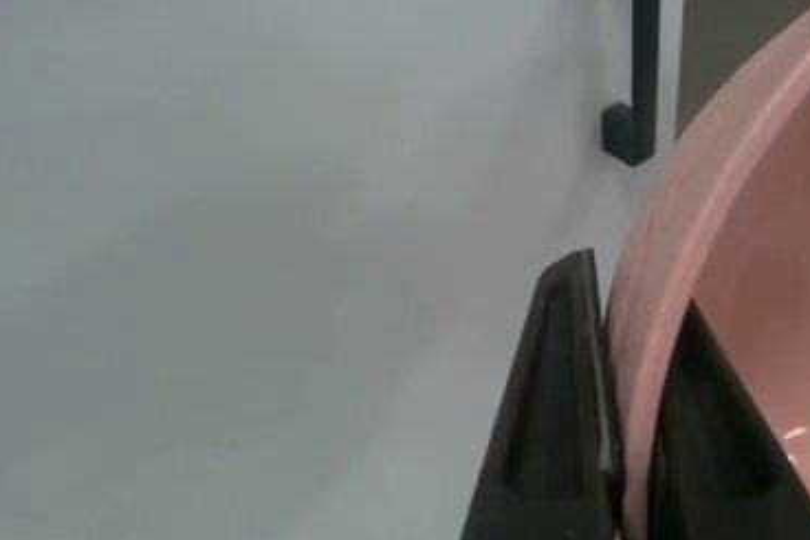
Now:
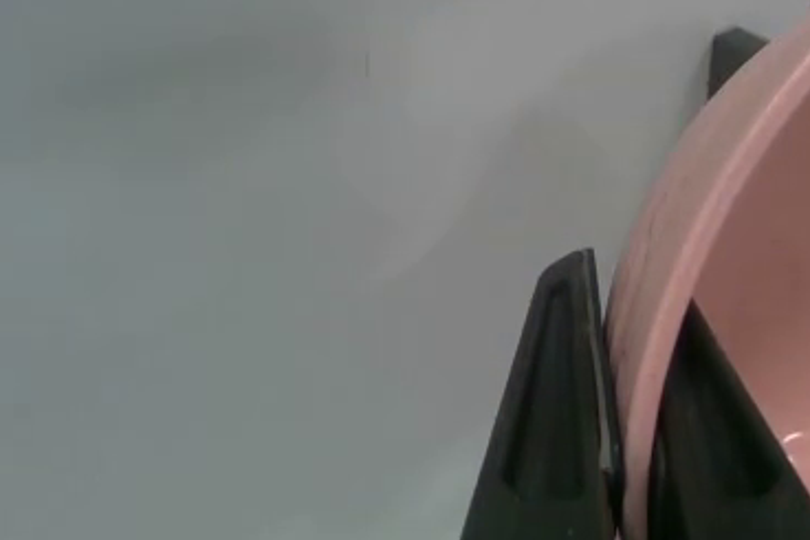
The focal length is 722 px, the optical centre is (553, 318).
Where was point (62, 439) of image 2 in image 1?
[62, 200]
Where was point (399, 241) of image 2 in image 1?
[331, 60]
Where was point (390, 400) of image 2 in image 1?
[336, 213]
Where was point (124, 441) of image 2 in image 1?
[111, 211]
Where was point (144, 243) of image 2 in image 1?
[119, 32]
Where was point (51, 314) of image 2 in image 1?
[50, 84]
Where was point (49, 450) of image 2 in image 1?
[52, 209]
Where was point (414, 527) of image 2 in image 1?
[369, 348]
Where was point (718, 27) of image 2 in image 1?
out of view
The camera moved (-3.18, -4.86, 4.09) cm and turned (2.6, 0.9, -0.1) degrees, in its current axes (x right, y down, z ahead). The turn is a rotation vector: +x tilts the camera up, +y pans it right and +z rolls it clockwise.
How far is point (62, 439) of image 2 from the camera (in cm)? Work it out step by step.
Same point in image 1: (62, 200)
Lens distortion: small
Without the rotation = (62, 200) rotated by (-2.6, -0.9, 0.1) degrees = (49, 231)
Shift in y = 231 − 439 = -208 px
Pixels from centre = 231 − 318 = -87 px
Depth = (focal length × move down − pixels from centre × move ahead) / shift = (722 × (-4.86) − (-87) × 4.09) / (-208) = (-3508.92 − (-355.83)) / (-208) = -3153.09 / (-208) = 15.2 cm
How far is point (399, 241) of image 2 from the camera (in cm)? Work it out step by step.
Same point in image 1: (331, 60)
Lens distortion: small
Without the rotation = (331, 60) rotated by (-2.6, -0.9, 0.1) degrees = (322, 95)
Shift in y = 95 − 241 = -146 px
Pixels from centre = 95 − 318 = -223 px
Depth = (focal length × move down − pixels from centre × move ahead) / shift = (722 × (-4.86) − (-223) × 4.09) / (-146) = (-3508.92 − (-912.07)) / (-146) = -2596.85 / (-146) = 17.8 cm
